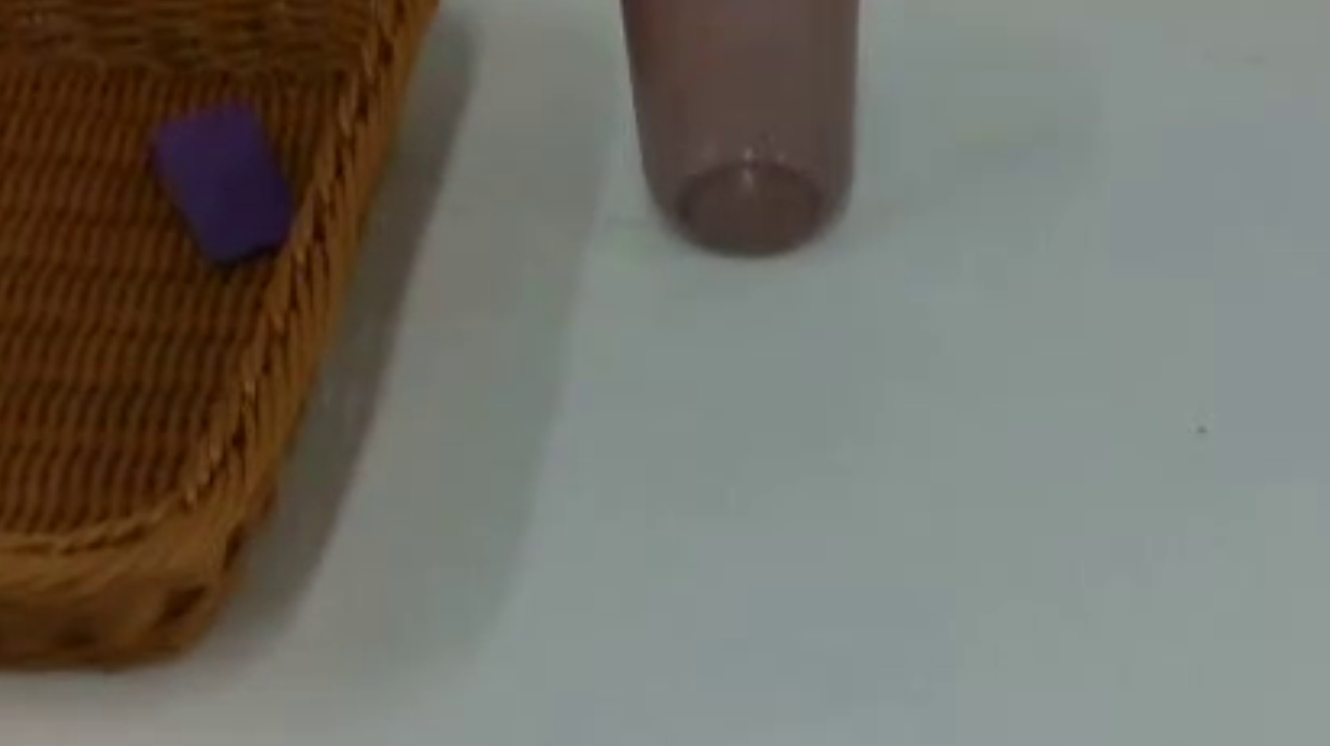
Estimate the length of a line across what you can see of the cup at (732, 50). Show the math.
Physical size: about 6.3 cm
Endpoints: (627, 50), (853, 50)
Apparent size = 853 - 627 = 226 px
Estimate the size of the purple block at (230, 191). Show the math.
Physical size: about 4.5 cm
Endpoints: (193, 113), (259, 253)
Apparent size = sqrt((259 - 193)^2 + (253 - 113)^2) = 155 px
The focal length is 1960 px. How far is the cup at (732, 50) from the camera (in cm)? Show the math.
Distance = focal length * physical size / apparent size = 1960 * 6.3 / 226 = 54.6 cm
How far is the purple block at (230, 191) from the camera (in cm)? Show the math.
Distance = focal length * physical size / apparent size = 1960 * 4.5 / 155 = 56.9 cm
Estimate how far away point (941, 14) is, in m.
0.679
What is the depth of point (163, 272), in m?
0.584
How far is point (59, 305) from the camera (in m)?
0.576
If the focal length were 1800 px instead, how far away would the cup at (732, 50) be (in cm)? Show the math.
Distance = focal length * physical size / apparent size = 1800 * 6.3 / 226 = 50.2 cm
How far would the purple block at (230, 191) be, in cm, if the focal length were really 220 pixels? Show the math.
Distance = focal length * physical size / apparent size = 220 * 4.5 / 155 = 6.4 cm
